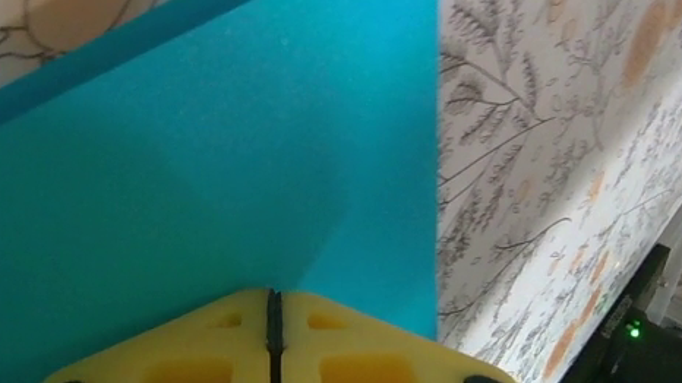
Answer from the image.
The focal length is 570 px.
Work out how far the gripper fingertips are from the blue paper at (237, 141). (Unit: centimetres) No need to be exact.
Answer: 3 centimetres
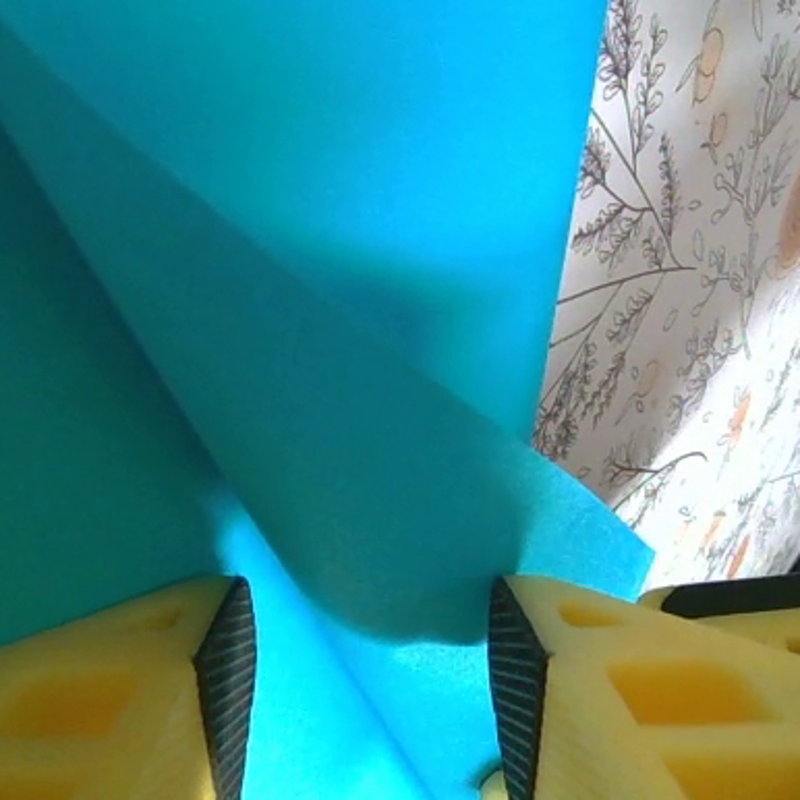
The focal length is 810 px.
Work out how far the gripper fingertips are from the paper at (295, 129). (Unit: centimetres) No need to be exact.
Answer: 6 centimetres
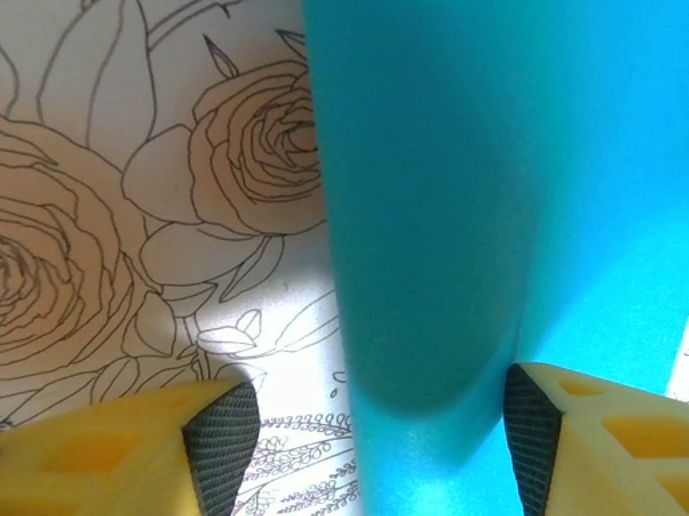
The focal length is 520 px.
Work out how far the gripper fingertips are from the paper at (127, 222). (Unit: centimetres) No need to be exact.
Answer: 5 centimetres
